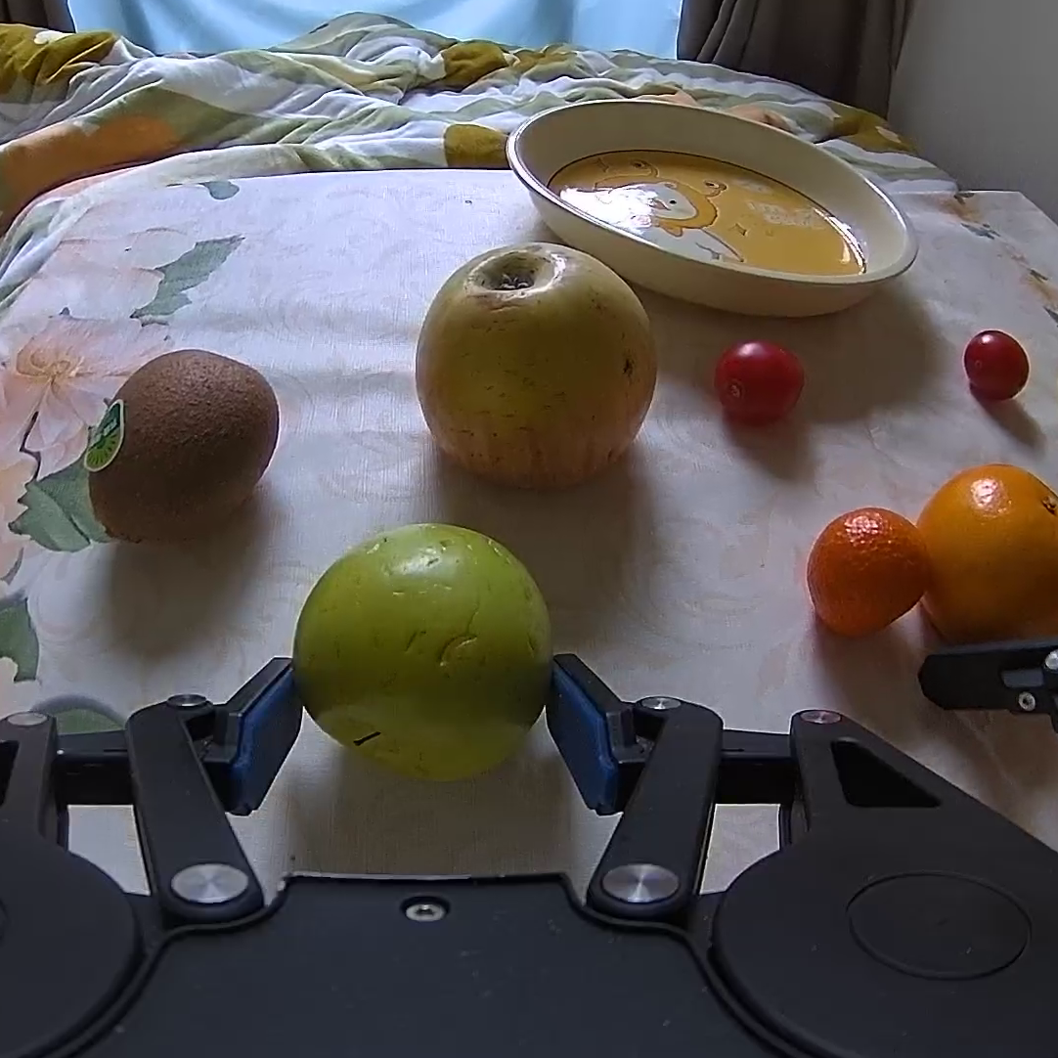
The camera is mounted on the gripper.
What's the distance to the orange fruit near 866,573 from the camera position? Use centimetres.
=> 15.9 cm.
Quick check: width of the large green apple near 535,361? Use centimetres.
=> 6.5 cm
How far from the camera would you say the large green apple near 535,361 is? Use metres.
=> Approximately 0.176 m.
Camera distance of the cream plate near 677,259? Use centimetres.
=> Depth: 23.6 cm.
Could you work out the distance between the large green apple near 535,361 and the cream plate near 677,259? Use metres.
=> It comes to 0.100 m.
